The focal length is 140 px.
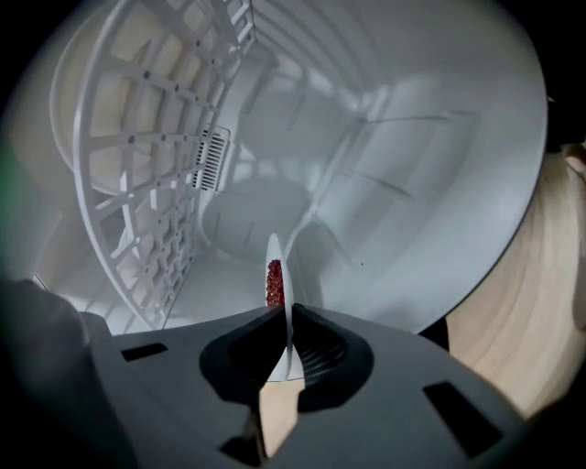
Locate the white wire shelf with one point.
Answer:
(147,182)

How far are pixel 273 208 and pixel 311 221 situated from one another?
0.066 metres

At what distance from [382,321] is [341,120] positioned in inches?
8.68

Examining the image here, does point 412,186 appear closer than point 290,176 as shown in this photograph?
Yes

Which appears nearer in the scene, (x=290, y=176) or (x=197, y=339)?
(x=197, y=339)

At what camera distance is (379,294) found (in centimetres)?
7.2

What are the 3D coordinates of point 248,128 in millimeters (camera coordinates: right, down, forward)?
(-57, -142, 151)

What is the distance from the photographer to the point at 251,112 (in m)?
0.139

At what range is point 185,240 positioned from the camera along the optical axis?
0.173 m

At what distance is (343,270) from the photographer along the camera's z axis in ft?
0.351

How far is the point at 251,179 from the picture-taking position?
18.9cm

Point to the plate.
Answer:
(274, 253)

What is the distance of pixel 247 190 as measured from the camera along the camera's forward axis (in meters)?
0.197

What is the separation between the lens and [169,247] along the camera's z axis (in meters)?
0.132

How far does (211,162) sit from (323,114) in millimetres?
166

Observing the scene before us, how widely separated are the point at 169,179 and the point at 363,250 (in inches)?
6.97

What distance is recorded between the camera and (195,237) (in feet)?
0.724

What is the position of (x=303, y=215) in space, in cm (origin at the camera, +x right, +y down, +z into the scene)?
(1.8, -3.2, 21.5)

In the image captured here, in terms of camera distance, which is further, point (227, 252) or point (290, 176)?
point (227, 252)
